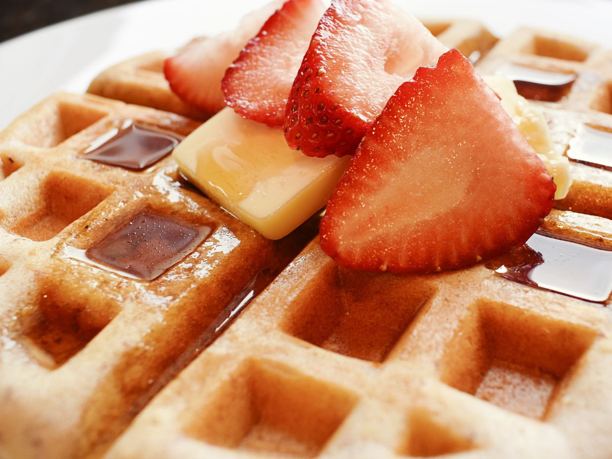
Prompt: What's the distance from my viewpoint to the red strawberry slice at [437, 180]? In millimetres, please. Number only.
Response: 202

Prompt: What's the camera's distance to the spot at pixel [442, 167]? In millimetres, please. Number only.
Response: 202

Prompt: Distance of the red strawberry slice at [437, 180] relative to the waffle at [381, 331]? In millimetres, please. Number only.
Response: 32

